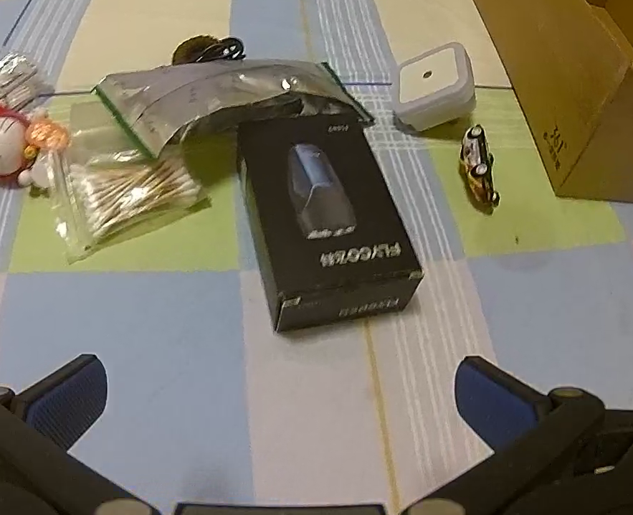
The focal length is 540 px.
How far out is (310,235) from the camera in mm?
280

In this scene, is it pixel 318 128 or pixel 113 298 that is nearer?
pixel 113 298

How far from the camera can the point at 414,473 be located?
0.851ft

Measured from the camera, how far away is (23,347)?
26.8 cm

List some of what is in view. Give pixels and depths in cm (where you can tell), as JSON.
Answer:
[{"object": "black box", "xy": [332, 219], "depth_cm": 28.7}, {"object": "bench", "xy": [153, 333], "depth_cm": 28.5}, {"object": "silver zip bag", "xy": [226, 105], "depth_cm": 30.7}, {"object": "white square case", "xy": [432, 89], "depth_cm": 36.9}, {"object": "dark coiled cable", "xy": [208, 49]}, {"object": "toy car", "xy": [479, 166], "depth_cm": 34.6}]

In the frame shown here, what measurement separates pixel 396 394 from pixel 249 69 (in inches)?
8.70

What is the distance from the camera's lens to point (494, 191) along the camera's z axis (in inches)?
14.26

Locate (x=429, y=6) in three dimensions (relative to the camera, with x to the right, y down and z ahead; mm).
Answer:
(121, -260, 506)

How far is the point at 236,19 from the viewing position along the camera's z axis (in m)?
0.46

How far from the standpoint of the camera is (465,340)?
0.30 metres

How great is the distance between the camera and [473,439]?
0.892ft

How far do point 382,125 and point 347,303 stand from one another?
6.88 inches

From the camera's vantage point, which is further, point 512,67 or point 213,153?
point 512,67

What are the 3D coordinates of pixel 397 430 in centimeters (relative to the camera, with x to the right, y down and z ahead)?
(4.4, 9.2, 27.2)

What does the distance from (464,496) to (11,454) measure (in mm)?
67

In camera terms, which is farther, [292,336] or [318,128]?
[318,128]

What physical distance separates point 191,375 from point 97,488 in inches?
8.54

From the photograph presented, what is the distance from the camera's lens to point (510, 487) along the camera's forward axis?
6.7cm
